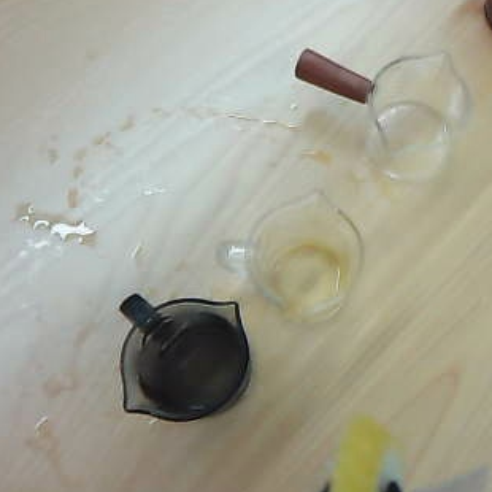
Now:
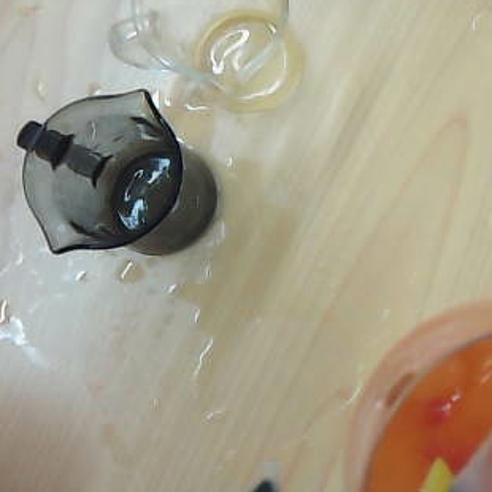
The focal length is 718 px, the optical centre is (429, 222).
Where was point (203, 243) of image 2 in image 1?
[226, 417]
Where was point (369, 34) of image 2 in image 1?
[403, 286]
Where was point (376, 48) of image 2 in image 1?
[406, 299]
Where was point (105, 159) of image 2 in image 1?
[175, 330]
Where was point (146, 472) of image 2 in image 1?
out of view
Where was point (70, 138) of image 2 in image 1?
[164, 318]
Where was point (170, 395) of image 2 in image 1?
out of view
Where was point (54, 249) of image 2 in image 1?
[127, 408]
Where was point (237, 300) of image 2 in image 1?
[237, 473]
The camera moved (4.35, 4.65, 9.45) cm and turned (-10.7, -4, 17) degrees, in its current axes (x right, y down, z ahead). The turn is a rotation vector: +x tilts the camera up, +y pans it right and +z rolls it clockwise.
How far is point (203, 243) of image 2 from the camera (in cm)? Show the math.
In image 1: (226, 417)
Lens distortion: small
With the camera's turn undone = (226, 417) rotated by (10.7, 4, -17) degrees = (328, 319)
Disparity in x = 328 - 203 = 125 px
Pixels from centre = 328 - 429 = -101 px
Depth = (focal length × move right - pixels from centre × move ahead) / disparity = (718 × 4.35 - (-101) × 9.45) / 125 = (3123.3 - (-954.45)) / 125 = 4077.75 / 125 = 32.6 cm
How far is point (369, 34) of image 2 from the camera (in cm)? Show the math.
In image 1: (403, 286)
Lens distortion: small
With the camera's turn undone = (403, 286) rotated by (10.7, 4, -17) degrees = (453, 151)
Disparity in y = 151 - 34 = 117 px
Pixels from centre = 151 - 222 = -71 px
Depth = (focal length × move down - pixels from centre × move ahead) / disparity = (718 × 4.65 - (-71) × 9.45) / 117 = (3338.7 - (-670.95)) / 117 = 4009.65 / 117 = 34.3 cm
